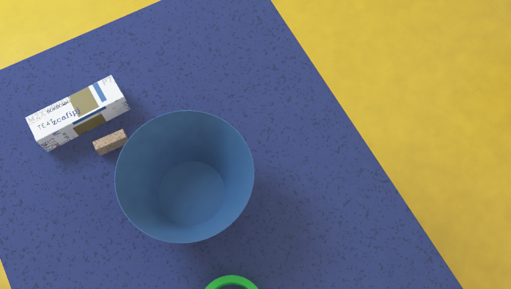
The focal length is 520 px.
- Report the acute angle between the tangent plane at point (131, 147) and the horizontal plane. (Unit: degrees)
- ~69°
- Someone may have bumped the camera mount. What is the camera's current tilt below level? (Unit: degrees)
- ~69°
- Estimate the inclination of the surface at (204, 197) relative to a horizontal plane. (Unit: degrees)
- ~0°
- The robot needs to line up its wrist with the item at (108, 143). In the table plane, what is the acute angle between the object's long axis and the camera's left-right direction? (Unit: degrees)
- ~27°
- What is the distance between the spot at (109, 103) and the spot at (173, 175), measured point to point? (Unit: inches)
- ~6in
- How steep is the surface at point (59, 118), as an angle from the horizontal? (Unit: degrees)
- ~0°
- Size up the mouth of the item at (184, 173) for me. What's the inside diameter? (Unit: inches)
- ~8in
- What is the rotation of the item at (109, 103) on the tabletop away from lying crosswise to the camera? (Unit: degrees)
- ~31°
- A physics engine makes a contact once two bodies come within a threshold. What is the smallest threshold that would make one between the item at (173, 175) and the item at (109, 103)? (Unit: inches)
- ~4in
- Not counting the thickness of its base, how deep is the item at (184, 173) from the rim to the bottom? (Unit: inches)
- ~4in
